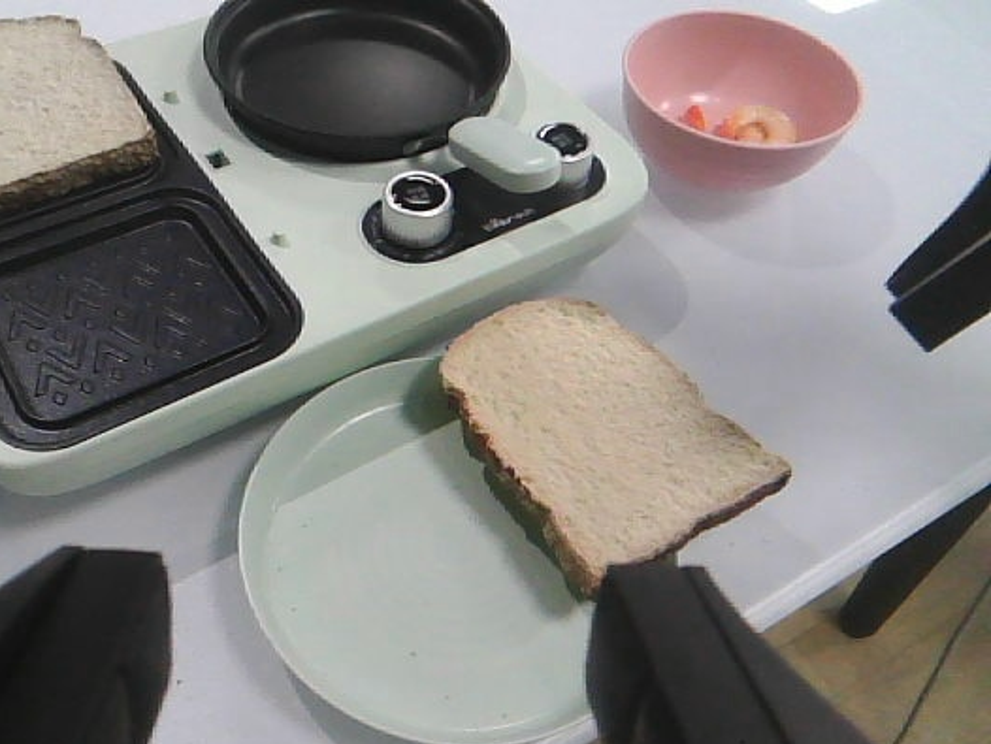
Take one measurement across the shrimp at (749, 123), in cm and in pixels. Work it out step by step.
Physical size ≈ 4.4 cm
Opposite edges: (720, 123), (794, 123)
Apparent size = 794 - 720 = 74 px
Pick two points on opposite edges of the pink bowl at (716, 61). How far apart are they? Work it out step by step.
Physical size ≈ 13.1 cm
Opposite edges: (624, 100), (861, 100)
Apparent size = 861 - 624 = 237 px
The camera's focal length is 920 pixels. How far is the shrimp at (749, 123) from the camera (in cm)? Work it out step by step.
Distance = focal length × physical size / apparent size = 920 × 4.4 / 74 = 54.7 cm
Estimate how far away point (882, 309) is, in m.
0.501
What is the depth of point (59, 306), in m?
0.411
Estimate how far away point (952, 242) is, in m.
0.321
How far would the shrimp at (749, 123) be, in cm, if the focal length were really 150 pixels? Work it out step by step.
Distance = focal length × physical size / apparent size = 150 × 4.4 / 74 = 8.9 cm
